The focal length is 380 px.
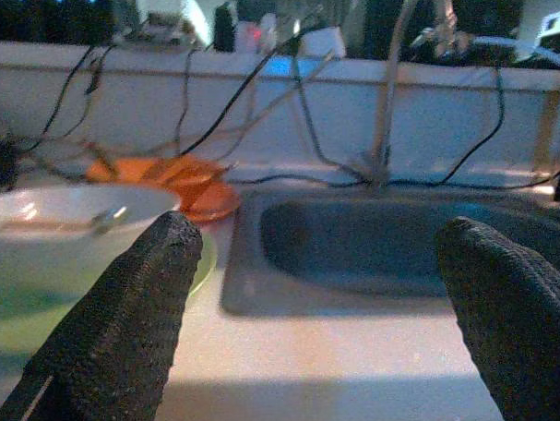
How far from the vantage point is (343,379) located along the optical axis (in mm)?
227

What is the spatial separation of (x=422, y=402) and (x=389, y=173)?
1.670 feet

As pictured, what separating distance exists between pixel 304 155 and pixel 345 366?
1.653 ft

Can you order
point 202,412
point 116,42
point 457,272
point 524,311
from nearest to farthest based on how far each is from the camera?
point 524,311 → point 457,272 → point 202,412 → point 116,42

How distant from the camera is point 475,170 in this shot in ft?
2.409

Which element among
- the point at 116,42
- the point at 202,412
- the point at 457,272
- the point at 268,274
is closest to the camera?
the point at 457,272

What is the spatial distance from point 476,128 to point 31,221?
0.727 m

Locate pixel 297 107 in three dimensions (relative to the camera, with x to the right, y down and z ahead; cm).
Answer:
(3.2, -18.3, 66.4)

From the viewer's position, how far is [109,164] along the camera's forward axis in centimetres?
53.9

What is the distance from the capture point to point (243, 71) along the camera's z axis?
2.073ft

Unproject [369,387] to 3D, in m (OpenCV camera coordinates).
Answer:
(0.055, 0.108, 0.227)

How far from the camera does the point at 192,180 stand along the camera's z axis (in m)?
0.470

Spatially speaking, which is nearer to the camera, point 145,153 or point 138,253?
point 138,253

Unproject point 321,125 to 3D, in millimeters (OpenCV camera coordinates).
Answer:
(76, -155, 676)

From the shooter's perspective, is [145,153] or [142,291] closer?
[142,291]

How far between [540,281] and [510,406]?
0.025 meters

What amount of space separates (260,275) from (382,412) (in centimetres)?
15.9

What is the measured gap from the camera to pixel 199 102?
64.7 centimetres

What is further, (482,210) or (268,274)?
(482,210)

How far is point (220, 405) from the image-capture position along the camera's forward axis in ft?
0.734

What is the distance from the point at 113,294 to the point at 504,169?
833 millimetres

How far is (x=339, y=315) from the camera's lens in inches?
11.31

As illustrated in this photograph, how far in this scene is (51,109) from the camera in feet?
2.112
